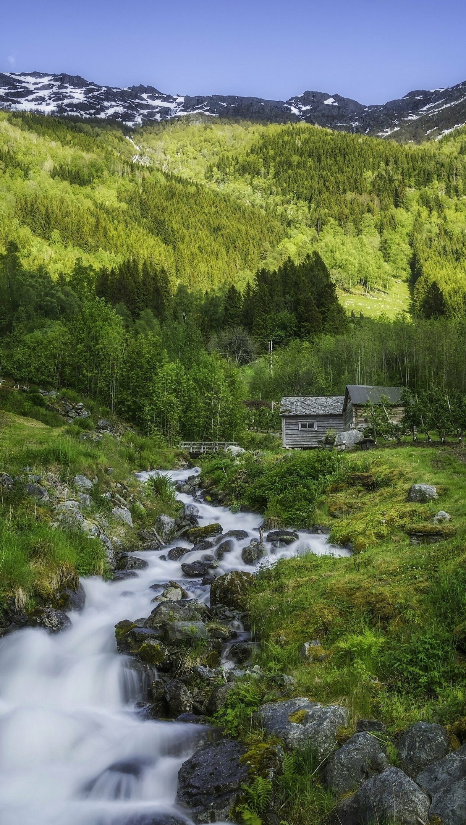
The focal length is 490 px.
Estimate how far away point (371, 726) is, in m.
5.391
